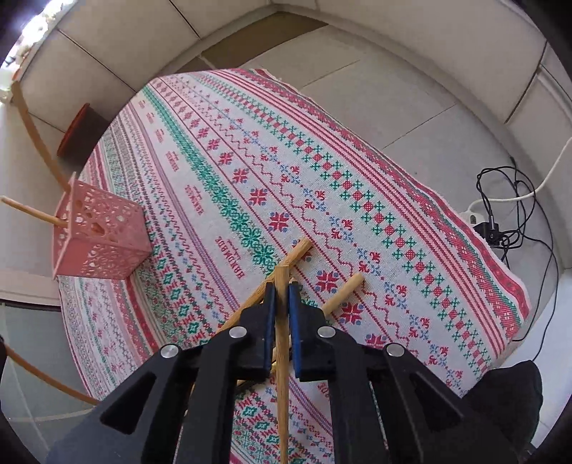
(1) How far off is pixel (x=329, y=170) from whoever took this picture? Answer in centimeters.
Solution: About 16.2 cm from the camera.
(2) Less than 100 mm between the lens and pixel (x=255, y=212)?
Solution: No.
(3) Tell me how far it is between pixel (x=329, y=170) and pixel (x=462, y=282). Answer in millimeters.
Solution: It comes to 132 mm.
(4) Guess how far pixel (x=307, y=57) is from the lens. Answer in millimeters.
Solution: I'd estimate 546 mm.
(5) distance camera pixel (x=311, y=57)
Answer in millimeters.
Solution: About 541 mm from the camera.
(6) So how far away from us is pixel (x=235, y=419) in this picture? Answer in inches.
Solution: It's roughly 5.6 in from the lens.
